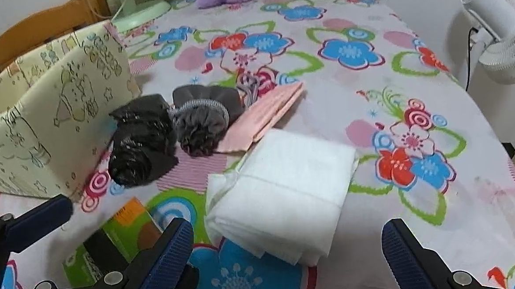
> Suppose the picture is rotated 270 degrees clockwise. Is the green tissue pack at 112,243 then in the bottom or top half?
bottom
> Would moving the green tissue pack at 112,243 rightward in the camera view bring it horizontally closer to the pink packet at 264,117?
yes
> Project the centers of the grey sock ball and the white folded pack at 284,195 onto the image's horizontal axis. Which end of the resulting interval, left or right, comes from the grey sock ball?
left
> If both were the same real size, which would look bigger in the photo: the grey sock ball or the green tissue pack at 112,243?
the green tissue pack
> To push the white folded pack at 284,195 toward the grey sock ball, should I put my hand on the left or right side of the white folded pack at 284,195, as seen from the camera?
right
> If this image loads line by line from the bottom up, which of the white folded pack at 284,195 or the grey sock ball appears on screen first?
the white folded pack
